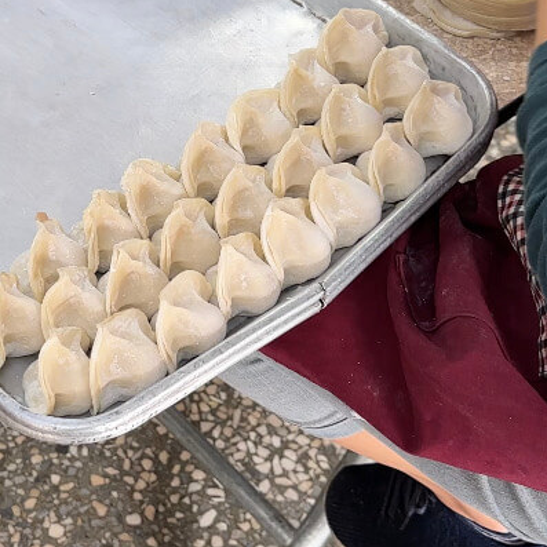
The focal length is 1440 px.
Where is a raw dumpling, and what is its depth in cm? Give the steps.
Location: (123, 358)
Edges: (104, 409), (139, 310)
Apparent span = √((139 − 104)² + (409 − 310)²) = 105 px
Physical span ≈ 6.0 cm
Depth = focal length × physical span / apparent span = 1440 × 6.0 / 105 = 82.3 cm
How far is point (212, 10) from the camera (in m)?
1.039
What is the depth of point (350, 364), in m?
0.871
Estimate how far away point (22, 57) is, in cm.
100.2
